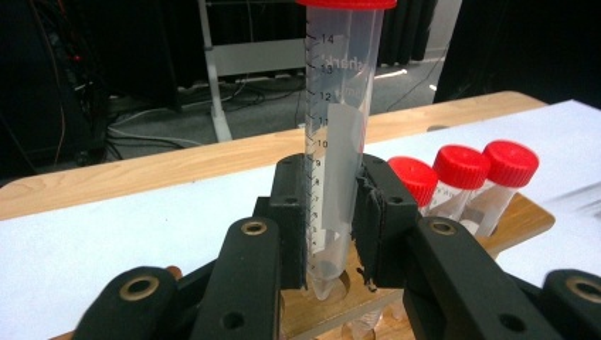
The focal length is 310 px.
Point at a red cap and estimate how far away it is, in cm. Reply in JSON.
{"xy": [513, 159], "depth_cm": 12.7}
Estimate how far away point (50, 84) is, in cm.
103.7
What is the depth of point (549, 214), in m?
0.17
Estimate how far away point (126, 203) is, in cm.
28.9
